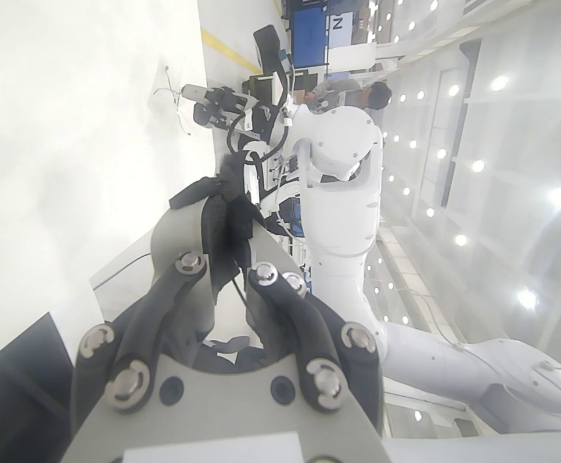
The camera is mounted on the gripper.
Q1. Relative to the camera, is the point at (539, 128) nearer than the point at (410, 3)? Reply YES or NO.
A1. YES

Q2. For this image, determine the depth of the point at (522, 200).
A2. 4.62 m

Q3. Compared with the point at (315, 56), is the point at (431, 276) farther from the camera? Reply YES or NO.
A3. YES

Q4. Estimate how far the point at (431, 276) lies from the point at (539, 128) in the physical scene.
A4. 2.97 m

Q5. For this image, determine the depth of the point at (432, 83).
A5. 5.91 m

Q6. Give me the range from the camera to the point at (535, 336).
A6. 4.59 m

